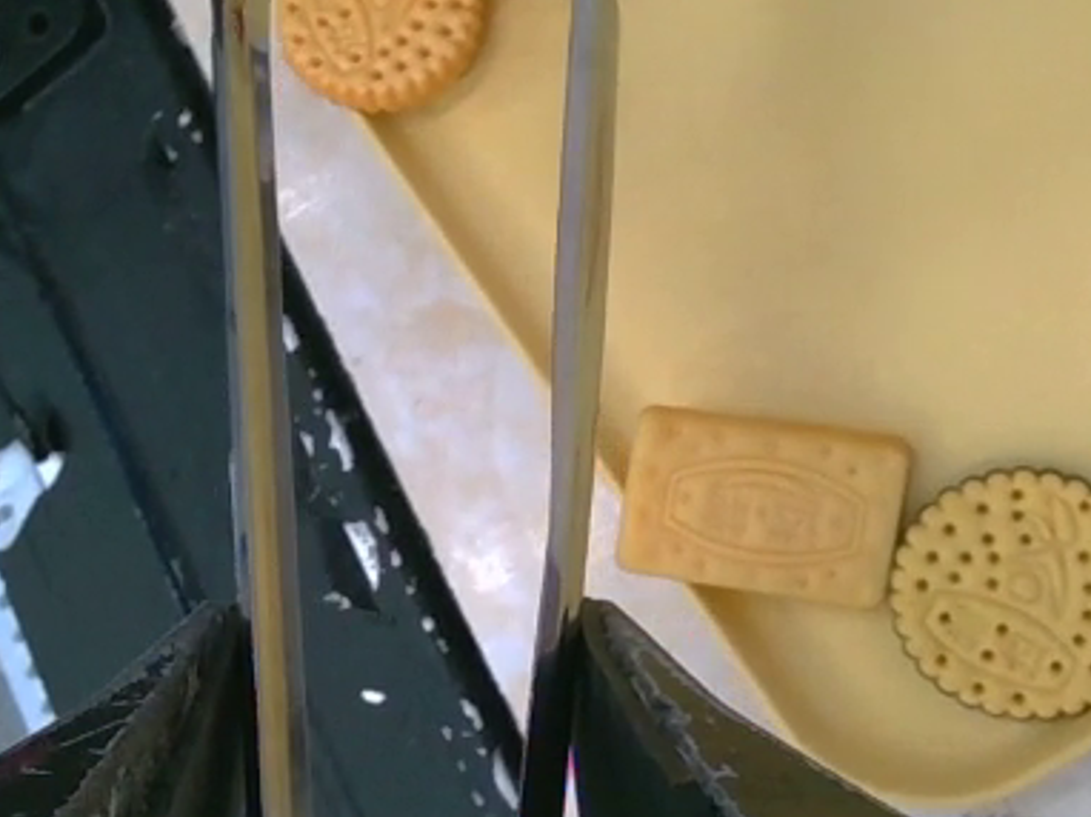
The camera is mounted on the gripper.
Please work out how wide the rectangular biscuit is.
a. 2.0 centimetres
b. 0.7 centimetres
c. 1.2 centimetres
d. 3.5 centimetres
d
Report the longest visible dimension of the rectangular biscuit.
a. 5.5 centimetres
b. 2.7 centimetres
a
